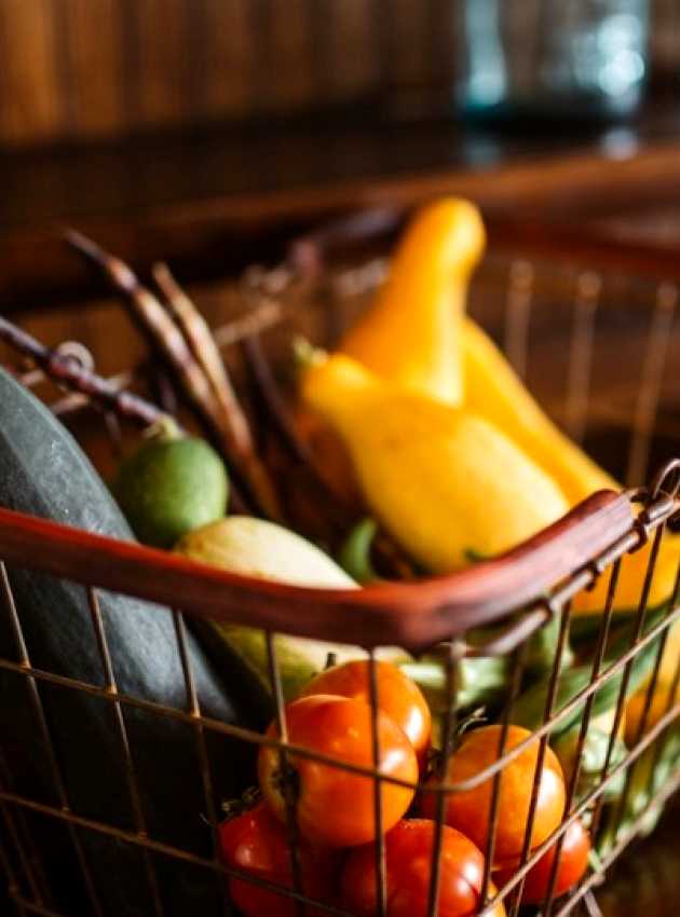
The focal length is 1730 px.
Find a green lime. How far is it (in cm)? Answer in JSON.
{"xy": [171, 488], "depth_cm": 81.8}
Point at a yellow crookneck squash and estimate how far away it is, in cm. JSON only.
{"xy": [433, 468], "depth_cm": 92.8}
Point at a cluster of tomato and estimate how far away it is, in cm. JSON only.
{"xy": [406, 839], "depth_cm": 64.9}
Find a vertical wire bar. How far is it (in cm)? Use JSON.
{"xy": [585, 728], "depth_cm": 66.7}
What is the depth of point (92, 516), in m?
0.71
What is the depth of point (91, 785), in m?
0.71
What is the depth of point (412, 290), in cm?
107.8
